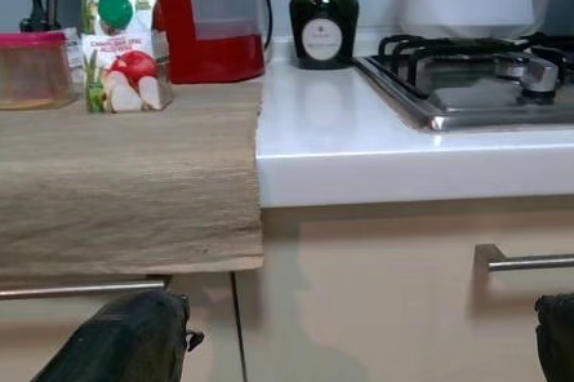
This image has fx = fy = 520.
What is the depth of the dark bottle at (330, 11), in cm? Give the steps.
Physical size ≈ 9.4 cm
Opposite edges: (289, 11), (359, 11)
Apparent size = 359 - 289 = 70 px
Depth = focal length × physical size / apparent size = 520 × 9.4 / 70 = 69.8 cm
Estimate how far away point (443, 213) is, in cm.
36.6
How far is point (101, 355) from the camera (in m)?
0.069
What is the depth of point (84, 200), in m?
0.321
